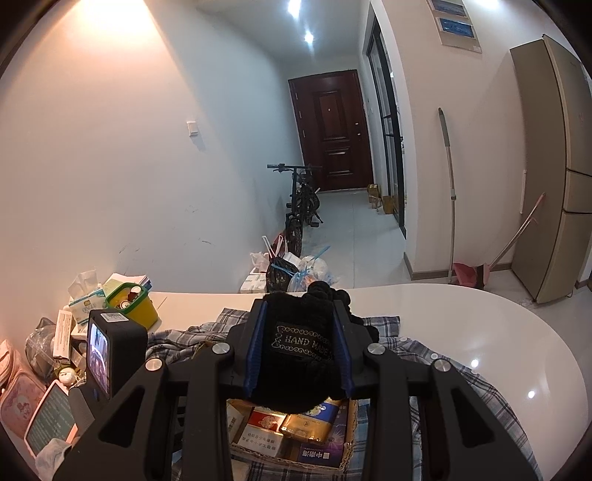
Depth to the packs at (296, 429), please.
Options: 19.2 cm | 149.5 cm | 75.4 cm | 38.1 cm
19.2 cm

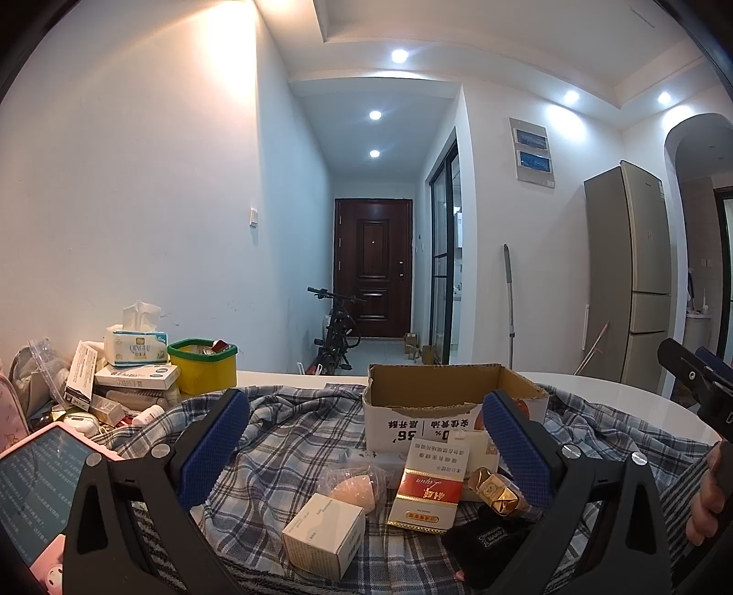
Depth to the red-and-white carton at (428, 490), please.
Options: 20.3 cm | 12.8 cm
20.3 cm

